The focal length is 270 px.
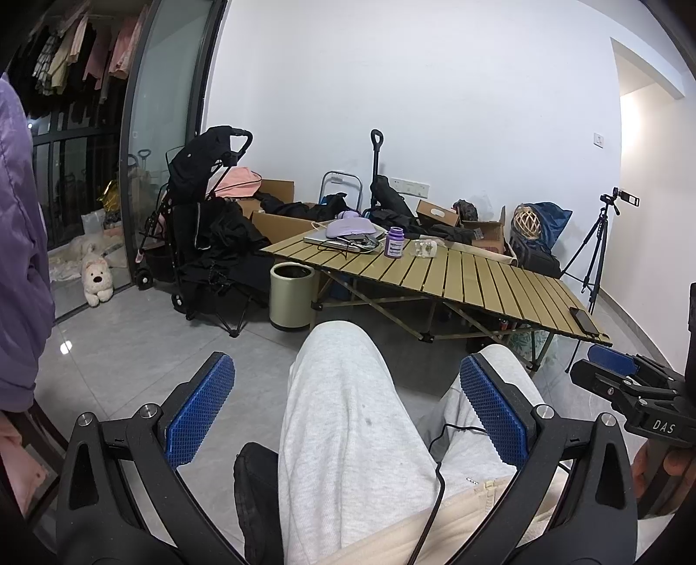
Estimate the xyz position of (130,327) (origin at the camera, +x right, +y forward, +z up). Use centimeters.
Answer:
(-112.5, 104.0, -25.8)

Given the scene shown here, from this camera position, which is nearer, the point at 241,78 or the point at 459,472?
the point at 459,472

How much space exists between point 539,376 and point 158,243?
230.0 cm

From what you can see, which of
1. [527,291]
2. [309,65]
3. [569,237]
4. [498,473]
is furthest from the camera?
[309,65]

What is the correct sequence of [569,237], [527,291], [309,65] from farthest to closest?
1. [309,65]
2. [569,237]
3. [527,291]

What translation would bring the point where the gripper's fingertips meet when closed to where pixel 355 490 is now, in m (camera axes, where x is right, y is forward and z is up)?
(0.009, 0.059, -0.162)

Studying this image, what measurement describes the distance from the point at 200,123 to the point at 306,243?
151.8cm

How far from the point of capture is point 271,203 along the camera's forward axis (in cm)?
142.3

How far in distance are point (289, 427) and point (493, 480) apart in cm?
24.9

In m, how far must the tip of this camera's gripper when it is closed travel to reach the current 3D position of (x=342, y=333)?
0.271

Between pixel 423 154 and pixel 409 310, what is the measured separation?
112.9 cm

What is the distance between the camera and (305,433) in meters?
0.256

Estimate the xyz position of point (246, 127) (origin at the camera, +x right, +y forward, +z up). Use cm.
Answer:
(-81.3, 183.5, 123.7)

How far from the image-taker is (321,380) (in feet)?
1.057

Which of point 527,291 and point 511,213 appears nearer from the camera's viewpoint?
point 527,291

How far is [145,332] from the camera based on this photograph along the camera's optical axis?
1.036m

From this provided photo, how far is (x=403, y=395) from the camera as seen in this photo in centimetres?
97.2

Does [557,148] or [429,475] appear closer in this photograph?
[429,475]

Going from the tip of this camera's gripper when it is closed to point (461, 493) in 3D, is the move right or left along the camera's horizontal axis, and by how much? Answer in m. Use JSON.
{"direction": "right", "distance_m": 0.122}

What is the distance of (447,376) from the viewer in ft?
3.549

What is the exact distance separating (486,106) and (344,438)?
1.824 m

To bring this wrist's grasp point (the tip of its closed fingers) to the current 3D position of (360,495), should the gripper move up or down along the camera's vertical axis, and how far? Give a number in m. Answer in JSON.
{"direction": "down", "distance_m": 0.166}

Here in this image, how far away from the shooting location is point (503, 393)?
0.248 feet

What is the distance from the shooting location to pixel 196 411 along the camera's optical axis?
0.073 metres

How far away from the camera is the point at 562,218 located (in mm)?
1146

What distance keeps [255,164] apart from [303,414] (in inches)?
82.33

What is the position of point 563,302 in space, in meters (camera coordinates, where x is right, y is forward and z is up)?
(0.773, 0.713, -0.089)
